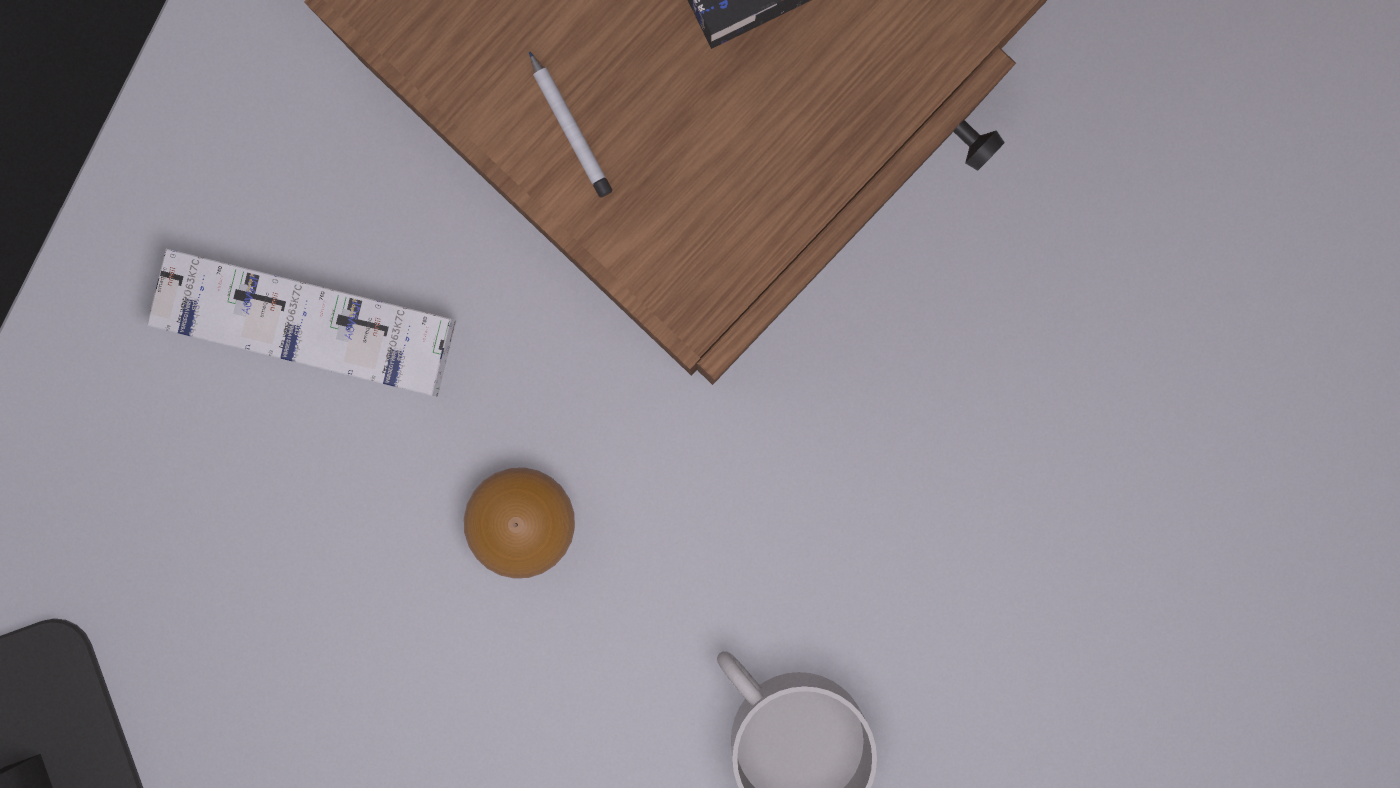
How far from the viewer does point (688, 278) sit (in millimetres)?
1529

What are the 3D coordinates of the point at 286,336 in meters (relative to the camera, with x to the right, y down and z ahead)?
(-0.269, -0.037, 1.760)

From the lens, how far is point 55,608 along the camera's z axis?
179.9cm

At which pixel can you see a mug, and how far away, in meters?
(798, 732), 1.794 meters

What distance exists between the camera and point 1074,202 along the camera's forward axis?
1.801 meters

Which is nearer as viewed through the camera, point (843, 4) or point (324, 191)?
point (843, 4)

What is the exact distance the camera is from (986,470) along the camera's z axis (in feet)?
5.904

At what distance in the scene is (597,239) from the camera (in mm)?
1529

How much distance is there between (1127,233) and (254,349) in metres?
0.582

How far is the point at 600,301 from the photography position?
1.800m

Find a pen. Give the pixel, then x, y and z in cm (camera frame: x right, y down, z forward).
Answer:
(570, 128), at (-7.3, -14.9, 152.1)

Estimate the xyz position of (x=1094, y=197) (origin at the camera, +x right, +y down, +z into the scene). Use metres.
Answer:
(0.263, -0.131, 1.801)

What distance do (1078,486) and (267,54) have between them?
0.612m

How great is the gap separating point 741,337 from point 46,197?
51.23 inches

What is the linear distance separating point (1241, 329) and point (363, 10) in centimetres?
63.8

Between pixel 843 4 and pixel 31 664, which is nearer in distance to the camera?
pixel 843 4

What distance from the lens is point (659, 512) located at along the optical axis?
1.799 m

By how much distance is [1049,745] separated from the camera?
179.8 cm
